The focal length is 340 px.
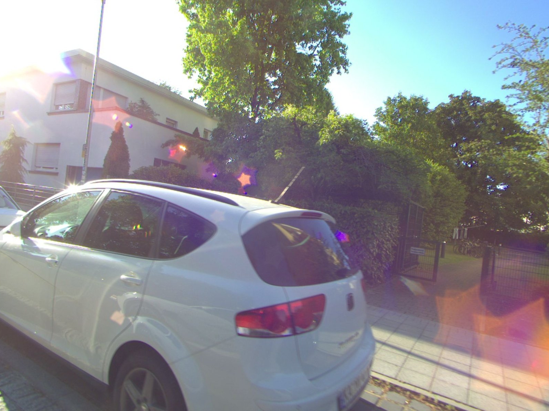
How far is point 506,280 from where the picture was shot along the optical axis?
11.3 metres

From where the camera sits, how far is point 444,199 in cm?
2269

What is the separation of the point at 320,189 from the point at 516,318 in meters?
5.05

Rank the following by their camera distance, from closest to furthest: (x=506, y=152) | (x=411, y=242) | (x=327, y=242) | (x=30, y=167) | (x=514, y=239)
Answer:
(x=327, y=242), (x=506, y=152), (x=411, y=242), (x=30, y=167), (x=514, y=239)

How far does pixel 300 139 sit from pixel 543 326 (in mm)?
5919

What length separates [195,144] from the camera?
1632 centimetres

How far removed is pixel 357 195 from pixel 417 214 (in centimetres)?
194

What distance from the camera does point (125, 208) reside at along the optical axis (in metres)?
2.39

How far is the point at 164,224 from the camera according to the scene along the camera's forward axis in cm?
217

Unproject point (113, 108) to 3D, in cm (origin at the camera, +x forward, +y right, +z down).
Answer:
(1524, -720, -417)

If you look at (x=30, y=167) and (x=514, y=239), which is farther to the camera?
(x=514, y=239)

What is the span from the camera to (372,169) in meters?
7.93

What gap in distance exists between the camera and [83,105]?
1710cm

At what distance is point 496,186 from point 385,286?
37.2 metres

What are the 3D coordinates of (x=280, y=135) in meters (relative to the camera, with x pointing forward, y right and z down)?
(8.40, 0.14, -1.66)

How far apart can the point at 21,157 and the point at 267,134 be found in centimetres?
1497

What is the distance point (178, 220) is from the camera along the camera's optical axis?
218 centimetres

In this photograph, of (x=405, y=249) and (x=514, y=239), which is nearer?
(x=405, y=249)

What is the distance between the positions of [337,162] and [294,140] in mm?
1977

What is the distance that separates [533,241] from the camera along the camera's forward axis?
45151mm

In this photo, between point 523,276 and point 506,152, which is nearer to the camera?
point 506,152

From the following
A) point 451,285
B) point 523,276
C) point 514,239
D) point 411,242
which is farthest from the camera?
point 514,239

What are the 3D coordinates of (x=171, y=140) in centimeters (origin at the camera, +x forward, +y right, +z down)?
(1672, -507, -304)
